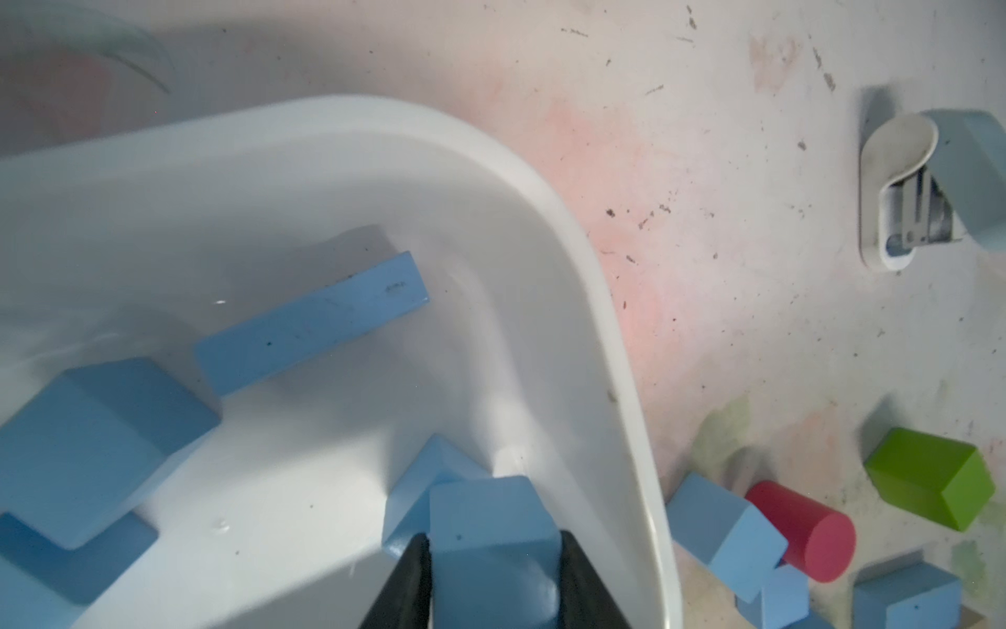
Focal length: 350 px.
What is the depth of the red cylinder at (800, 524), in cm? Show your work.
Real size: about 2.8 cm
Edges: (783, 561), (812, 499)
Apparent size = sqrt((812 - 783)^2 + (561 - 499)^2) = 68 px
Depth = focal length * real size / apparent size = 350 * 2.8 / 68 = 14.4 cm
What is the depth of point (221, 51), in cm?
10.6
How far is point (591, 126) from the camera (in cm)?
13.8
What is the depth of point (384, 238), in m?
0.12
